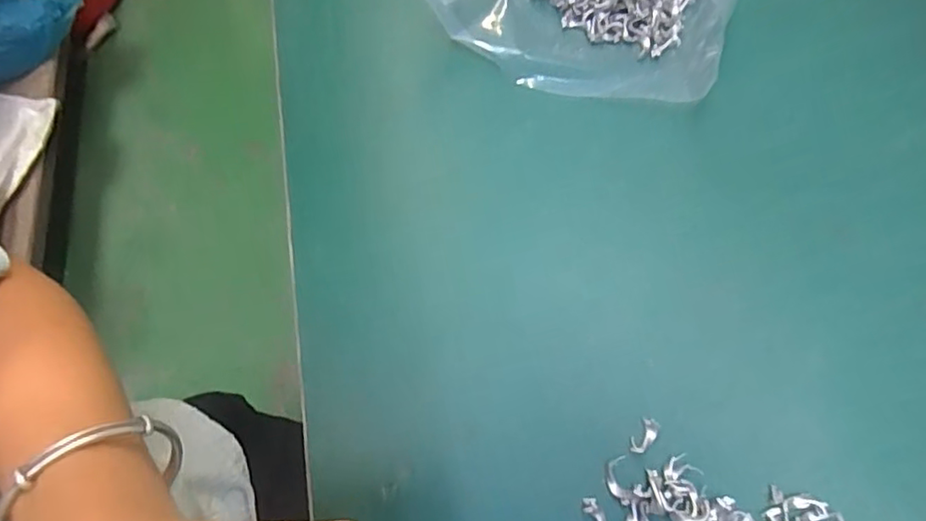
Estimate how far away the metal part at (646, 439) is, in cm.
29.0
